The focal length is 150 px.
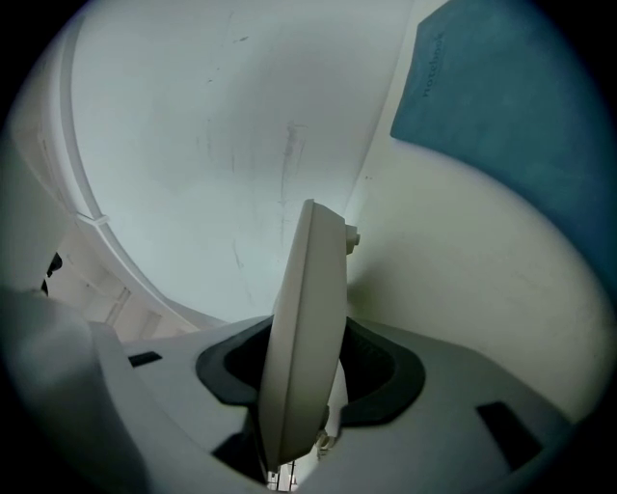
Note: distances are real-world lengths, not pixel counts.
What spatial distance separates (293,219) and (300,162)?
0.13 meters

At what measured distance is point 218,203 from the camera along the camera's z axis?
332 mm

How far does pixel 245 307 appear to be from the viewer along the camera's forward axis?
0.82 metres

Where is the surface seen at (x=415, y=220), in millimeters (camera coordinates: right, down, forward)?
(88, -21, 103)

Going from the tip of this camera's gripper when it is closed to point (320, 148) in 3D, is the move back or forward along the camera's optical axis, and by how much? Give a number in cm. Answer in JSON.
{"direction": "forward", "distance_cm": 12.4}

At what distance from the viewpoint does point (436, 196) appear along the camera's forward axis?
0.08 metres

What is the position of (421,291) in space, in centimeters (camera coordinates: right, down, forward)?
(7.8, 3.1, 8.3)

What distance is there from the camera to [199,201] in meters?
0.33

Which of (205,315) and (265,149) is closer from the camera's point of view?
(265,149)

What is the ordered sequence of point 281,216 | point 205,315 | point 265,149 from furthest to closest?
point 205,315, point 281,216, point 265,149

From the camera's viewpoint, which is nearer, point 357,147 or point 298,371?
point 298,371

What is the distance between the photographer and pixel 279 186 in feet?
0.96

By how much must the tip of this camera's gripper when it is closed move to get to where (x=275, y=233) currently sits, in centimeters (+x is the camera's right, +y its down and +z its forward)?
(-8.3, -8.9, 27.3)

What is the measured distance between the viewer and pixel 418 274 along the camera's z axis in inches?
3.54

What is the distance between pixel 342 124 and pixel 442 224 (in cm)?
22.8

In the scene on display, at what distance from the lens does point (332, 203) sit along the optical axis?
0.994 ft

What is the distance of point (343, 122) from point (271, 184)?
18.4 centimetres

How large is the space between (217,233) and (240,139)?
28.6 cm

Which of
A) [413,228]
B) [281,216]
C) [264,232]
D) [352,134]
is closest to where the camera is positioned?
[413,228]

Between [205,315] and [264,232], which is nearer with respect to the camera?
[264,232]

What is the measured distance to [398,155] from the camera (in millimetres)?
132

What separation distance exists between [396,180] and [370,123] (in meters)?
0.15

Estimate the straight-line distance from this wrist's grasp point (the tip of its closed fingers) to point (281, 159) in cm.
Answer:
26.7

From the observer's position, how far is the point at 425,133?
79mm

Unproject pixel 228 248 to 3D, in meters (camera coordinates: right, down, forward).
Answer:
(-0.268, 0.007, 0.449)

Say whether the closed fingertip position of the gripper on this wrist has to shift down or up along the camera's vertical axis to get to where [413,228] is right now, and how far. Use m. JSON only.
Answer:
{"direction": "up", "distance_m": 0.068}

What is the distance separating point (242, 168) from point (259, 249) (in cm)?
24.0
